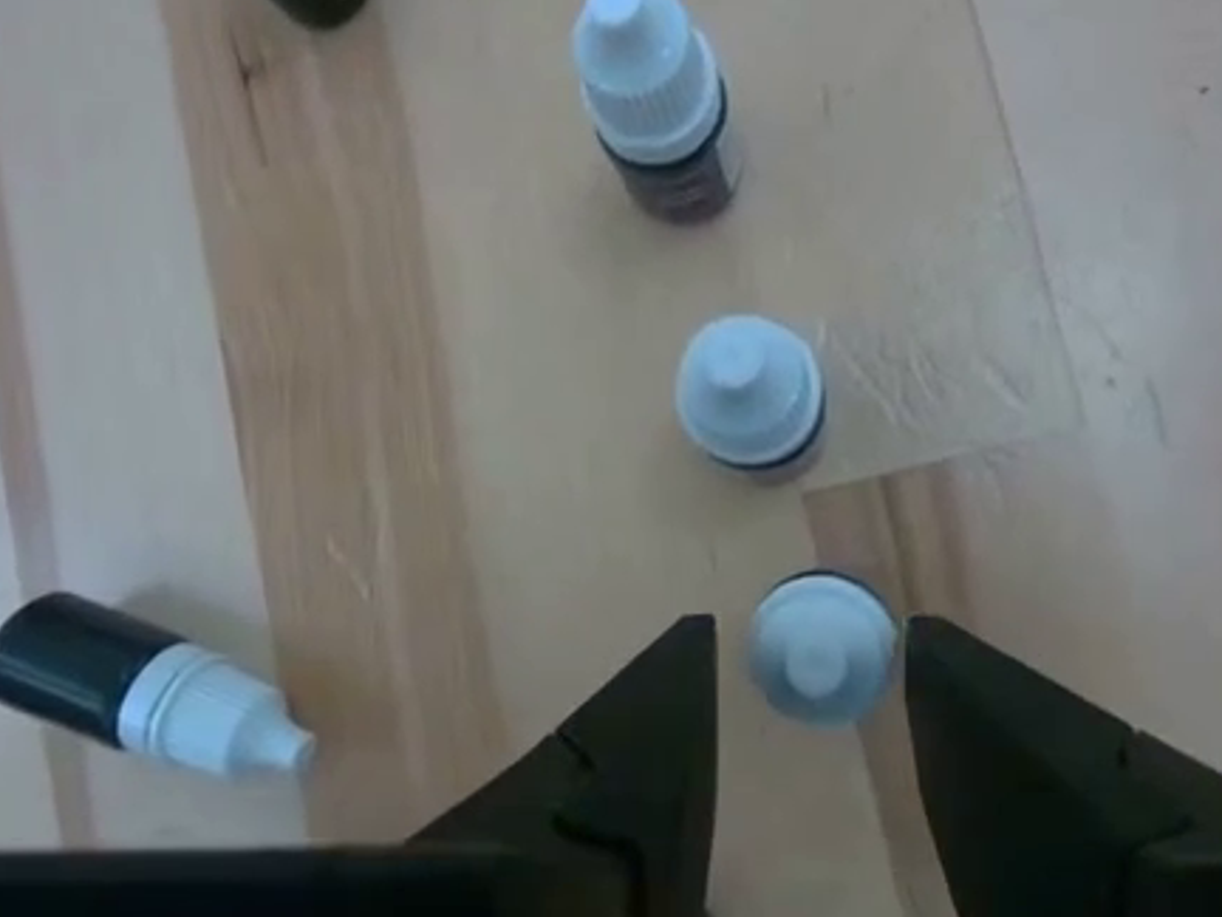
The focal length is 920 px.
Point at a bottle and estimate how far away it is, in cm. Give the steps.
Position in the image: (654, 89)
Edge pixels: (593, 121), (720, 73)
Apparent size = sqrt((720 - 593)^2 + (121 - 73)^2) = 136 px
Real size ≈ 1.7 cm
Distance = focal length * real size / apparent size = 920 * 1.7 / 136 = 11.5 cm
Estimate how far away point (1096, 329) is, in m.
0.137
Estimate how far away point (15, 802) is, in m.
0.154
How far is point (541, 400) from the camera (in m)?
0.147
